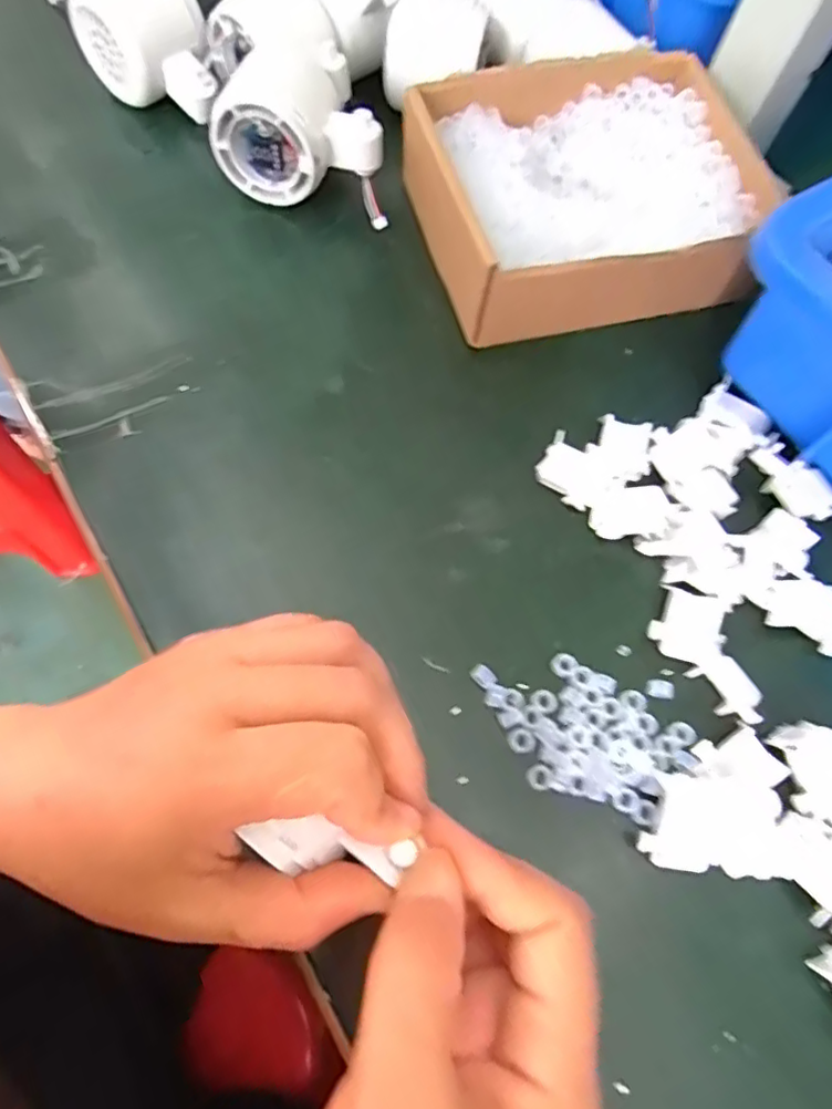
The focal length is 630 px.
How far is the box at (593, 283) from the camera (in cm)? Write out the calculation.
Opposite edges: (417, 223), (765, 162)
Real size ≈ 18.8 cm
Size in the image = √((765 − 417)² + (223 − 162)²) = 353 px
Depth = focal length × real size / size in the image = 630 × 18.8 / 353 = 33.6 cm
